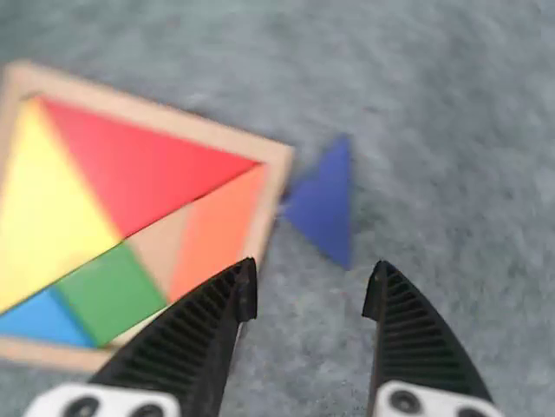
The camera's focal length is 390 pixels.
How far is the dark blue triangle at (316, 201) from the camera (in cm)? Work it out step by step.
Actual span ≈ 3.4 cm
Opposite edges: (285, 201), (350, 202)
Span in pixels = √((350 - 285)² + (202 - 201)²) = 65 px
Distance from the camera = focal length · actual span / span in pixels = 390 · 3.4 / 65 = 20.4 cm
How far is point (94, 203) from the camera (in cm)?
17.8
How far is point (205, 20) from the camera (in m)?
0.177
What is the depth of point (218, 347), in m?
0.094
